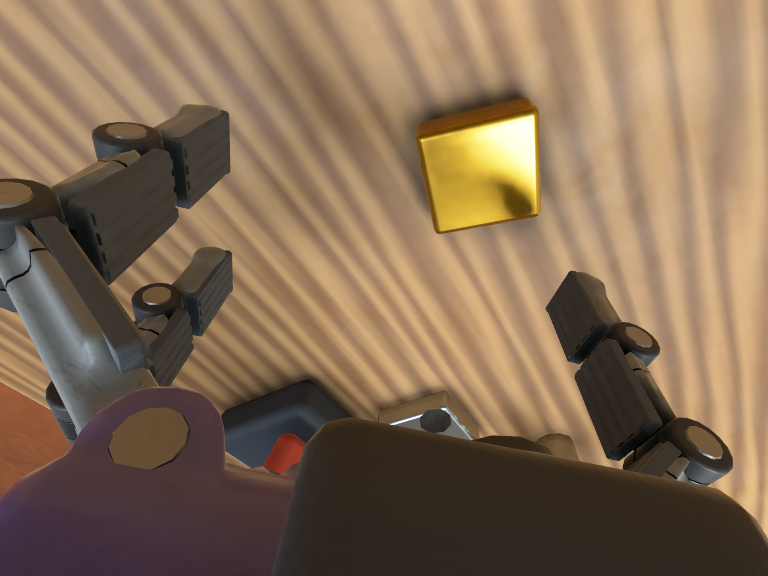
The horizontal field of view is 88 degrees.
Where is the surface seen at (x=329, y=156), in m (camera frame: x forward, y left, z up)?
(0.177, 0.024, 0.059)

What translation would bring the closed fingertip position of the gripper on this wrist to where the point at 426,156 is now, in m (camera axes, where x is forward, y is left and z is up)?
(0.003, -0.011, 0.038)

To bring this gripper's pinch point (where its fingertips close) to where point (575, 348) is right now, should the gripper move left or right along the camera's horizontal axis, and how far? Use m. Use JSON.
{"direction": "right", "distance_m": 0.060}

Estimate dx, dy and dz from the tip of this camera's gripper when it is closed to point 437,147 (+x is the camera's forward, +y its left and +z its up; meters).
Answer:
(0.000, -0.015, 0.040)

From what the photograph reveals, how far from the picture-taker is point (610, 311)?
135mm

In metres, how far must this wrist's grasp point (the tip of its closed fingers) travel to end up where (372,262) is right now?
0.059

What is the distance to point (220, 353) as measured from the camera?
26.7cm

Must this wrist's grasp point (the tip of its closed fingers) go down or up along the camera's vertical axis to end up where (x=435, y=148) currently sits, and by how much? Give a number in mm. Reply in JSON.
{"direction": "up", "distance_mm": 40}

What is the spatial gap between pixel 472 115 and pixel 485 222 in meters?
0.044

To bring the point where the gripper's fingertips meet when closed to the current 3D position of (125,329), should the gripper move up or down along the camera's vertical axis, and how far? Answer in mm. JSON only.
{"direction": "down", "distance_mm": 20}

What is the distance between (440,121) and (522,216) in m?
0.052

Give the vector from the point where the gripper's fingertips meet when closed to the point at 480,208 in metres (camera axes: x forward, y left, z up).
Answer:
(0.015, -0.035, 0.020)

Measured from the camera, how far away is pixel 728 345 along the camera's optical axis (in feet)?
0.754

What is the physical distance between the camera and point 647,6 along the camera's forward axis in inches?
5.37

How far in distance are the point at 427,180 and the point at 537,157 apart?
0.043 m

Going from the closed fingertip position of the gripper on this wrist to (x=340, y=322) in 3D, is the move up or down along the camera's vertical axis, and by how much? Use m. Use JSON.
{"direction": "down", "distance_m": 0.035}

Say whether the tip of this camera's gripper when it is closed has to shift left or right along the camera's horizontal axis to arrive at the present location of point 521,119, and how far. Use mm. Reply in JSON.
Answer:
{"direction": "right", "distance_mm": 44}

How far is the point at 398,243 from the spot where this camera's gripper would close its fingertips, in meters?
0.050

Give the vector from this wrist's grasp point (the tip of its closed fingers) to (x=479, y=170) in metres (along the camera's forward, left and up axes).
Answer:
(0.005, -0.032, 0.033)

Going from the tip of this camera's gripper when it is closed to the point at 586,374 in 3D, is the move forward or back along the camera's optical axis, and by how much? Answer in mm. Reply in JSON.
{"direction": "back", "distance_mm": 25}
